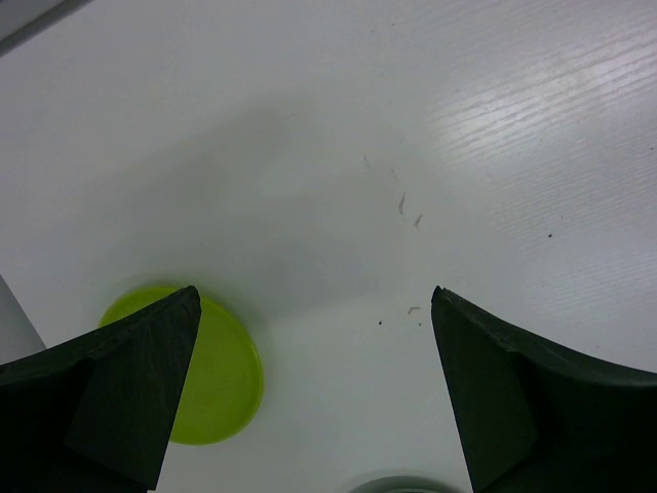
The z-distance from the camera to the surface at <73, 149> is 0.31 m.
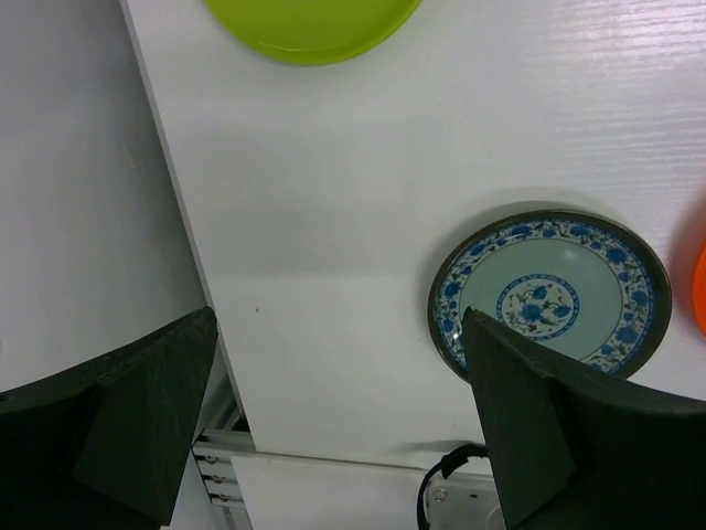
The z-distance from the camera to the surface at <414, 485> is 0.40 m.
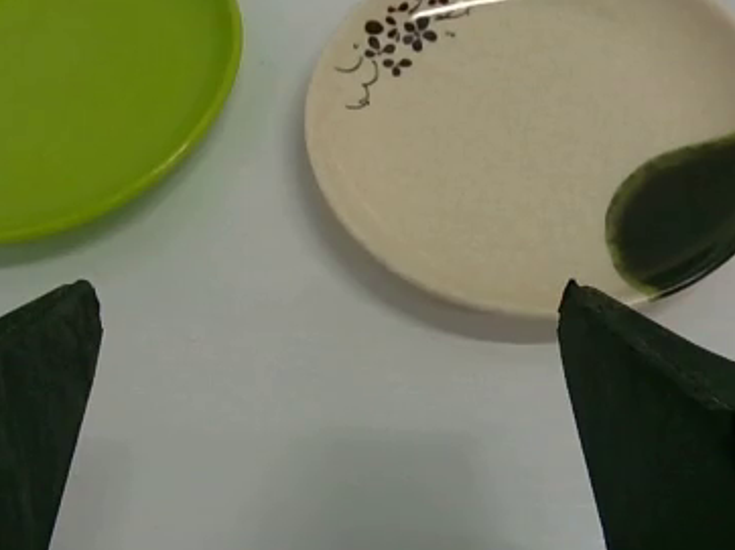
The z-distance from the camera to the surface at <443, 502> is 0.21 m.
